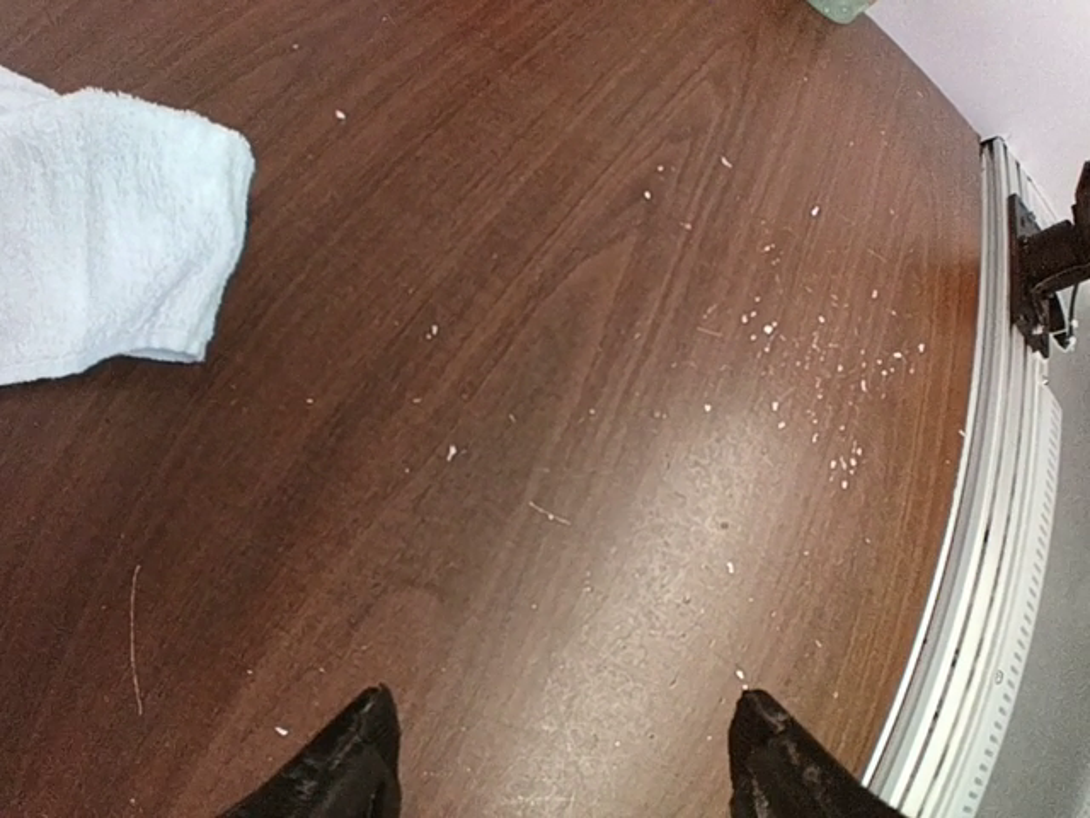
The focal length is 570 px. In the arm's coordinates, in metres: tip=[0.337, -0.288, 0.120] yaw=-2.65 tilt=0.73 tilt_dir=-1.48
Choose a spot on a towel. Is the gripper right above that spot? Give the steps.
Towel: pixel (123, 188)
Spot straight below the gripper: (463, 640)
Offset right in the image ≈ -0.137 m
Offset up in the image ≈ 0.140 m
Image right, in the arm's axes = (cos(yaw), sin(yaw)) = (cos(-2.65), sin(-2.65)) = (-0.882, -0.472)
Image up, in the arm's axes = (-sin(yaw), cos(yaw)) = (0.472, -0.882)
Move = offset right * image right + offset up * image up = -0.137 * (-0.882, -0.472) + 0.140 * (0.472, -0.882) = (0.187, -0.059) m
Goal = tip + move = (0.337, -0.288) + (0.187, -0.059) = (0.524, -0.347) m
Length of the move = sqrt(0.187^2 + (-0.059)^2) = 0.196 m
Lined up (within 0.02 m)? 0.196 >= 0.02, so no
